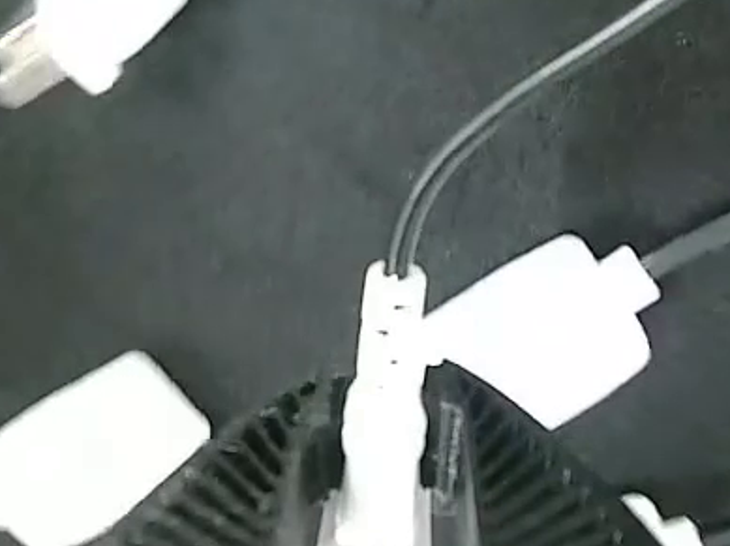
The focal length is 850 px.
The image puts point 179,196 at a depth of 18 centimetres.
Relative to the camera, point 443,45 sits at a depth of 16 centimetres.
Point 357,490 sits 12 centimetres from the camera.
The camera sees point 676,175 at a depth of 17 centimetres.
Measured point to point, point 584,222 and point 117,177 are 10 centimetres apart.
